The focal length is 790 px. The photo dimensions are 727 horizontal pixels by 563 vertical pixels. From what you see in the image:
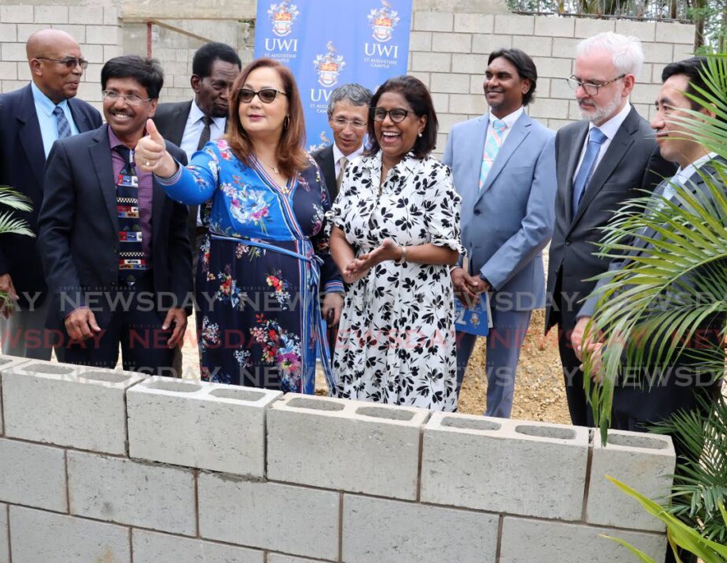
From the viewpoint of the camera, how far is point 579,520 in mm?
2327

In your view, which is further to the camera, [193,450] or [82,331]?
[82,331]

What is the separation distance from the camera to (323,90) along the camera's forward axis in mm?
6817

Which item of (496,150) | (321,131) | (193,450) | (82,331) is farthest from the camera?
(321,131)

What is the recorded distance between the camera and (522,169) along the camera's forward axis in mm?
3904

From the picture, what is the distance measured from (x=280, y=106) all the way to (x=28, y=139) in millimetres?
1376

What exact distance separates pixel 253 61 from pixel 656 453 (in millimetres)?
2065

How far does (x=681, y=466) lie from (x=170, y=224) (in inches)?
85.3

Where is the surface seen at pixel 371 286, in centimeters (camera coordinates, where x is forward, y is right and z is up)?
(322, 3, -2)

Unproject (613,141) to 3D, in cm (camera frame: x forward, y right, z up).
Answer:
(326, 103, 57)

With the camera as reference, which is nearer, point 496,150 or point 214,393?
point 214,393

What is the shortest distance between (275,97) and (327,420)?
4.44 feet

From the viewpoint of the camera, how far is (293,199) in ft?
10.4

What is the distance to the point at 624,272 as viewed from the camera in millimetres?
2170

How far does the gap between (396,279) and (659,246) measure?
1.27 metres

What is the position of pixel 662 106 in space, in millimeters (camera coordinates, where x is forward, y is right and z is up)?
(2870, 1080, 631)

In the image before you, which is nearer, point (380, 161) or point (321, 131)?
point (380, 161)

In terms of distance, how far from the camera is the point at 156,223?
3288 mm

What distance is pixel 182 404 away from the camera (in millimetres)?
2572

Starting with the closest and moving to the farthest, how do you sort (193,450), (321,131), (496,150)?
(193,450), (496,150), (321,131)

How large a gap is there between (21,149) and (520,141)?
2.40 metres

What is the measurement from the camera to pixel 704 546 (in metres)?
2.11

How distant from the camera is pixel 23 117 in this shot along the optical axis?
12.2 feet
